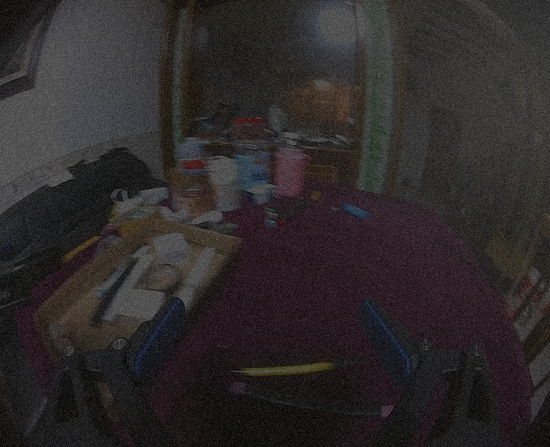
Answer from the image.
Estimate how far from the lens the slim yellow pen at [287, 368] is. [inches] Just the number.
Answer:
7.2
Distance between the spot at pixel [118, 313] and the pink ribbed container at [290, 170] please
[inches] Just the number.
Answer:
20.7
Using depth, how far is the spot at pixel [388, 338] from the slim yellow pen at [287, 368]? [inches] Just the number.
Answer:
5.8
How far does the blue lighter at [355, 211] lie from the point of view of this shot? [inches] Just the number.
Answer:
20.1
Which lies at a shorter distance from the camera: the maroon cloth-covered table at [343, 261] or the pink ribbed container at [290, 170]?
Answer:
maroon cloth-covered table
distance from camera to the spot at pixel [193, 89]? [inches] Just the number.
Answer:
49.4
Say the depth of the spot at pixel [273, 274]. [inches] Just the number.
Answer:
12.6
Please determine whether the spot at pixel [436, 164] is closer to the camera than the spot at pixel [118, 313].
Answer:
Nope.
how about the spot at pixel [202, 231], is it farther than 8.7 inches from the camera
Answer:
Yep.
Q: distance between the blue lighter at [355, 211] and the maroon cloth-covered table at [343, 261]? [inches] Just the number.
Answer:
8.3
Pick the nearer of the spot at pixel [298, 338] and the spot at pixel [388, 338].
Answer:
spot at pixel [388, 338]
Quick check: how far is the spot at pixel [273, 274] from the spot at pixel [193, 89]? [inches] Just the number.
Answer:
64.6
